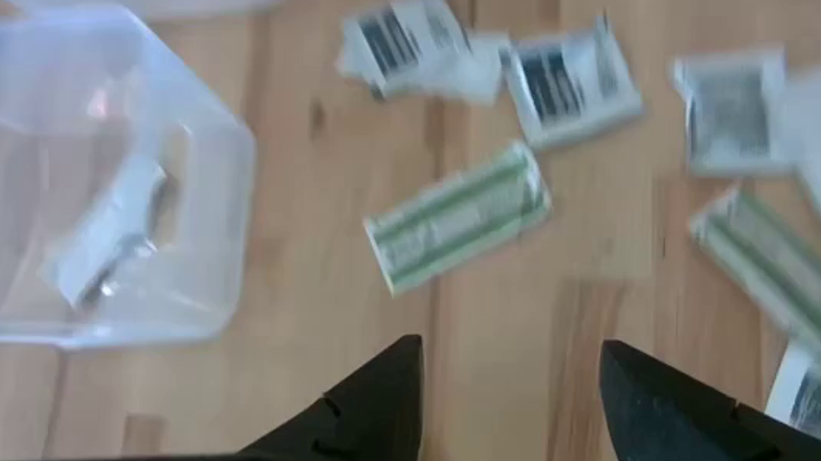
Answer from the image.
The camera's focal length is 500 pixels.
1. If a robot asked for the item further left, in the camera's view, chose wrongly, which did it take, the green-printed strip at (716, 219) or the packet at (571, 88)?
The green-printed strip.
2. A list of the two items meant to run from left to right was accidentally written right to left. Which item heads that mistaken list, the green-printed strip or the packet at (571, 88)?
The green-printed strip.
3. Scanning upward from the bottom edge of the image, which of the green-printed strip or the packet at (571, 88) do you hit first?
The green-printed strip.
